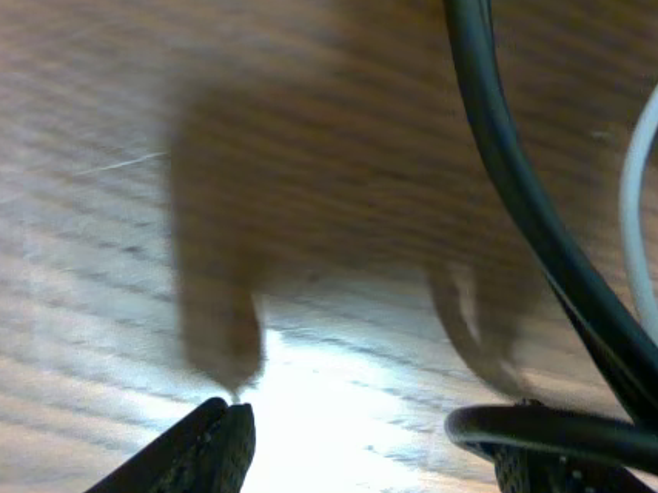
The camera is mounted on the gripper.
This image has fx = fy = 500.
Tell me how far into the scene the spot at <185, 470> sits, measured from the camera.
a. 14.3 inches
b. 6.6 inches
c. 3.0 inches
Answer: c. 3.0 inches
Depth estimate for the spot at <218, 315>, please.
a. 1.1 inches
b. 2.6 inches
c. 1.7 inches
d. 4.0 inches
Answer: d. 4.0 inches
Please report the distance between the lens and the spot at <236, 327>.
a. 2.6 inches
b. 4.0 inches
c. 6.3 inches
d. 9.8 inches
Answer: b. 4.0 inches
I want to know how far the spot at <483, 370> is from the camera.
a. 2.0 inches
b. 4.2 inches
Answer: b. 4.2 inches
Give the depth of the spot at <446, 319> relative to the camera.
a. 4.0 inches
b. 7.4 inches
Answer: a. 4.0 inches
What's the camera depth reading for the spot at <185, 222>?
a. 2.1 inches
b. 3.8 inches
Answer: b. 3.8 inches
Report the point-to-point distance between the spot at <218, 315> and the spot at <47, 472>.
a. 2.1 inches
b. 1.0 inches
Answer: a. 2.1 inches
